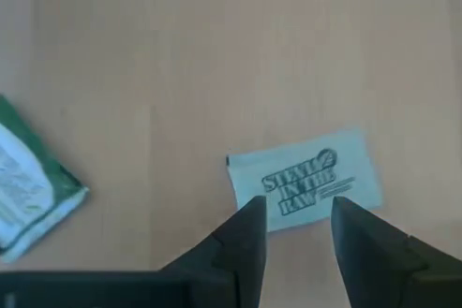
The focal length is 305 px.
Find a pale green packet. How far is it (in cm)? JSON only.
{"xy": [304, 181], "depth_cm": 12.2}
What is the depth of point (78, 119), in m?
0.11
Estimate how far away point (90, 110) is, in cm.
11.3
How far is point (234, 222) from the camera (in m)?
0.08
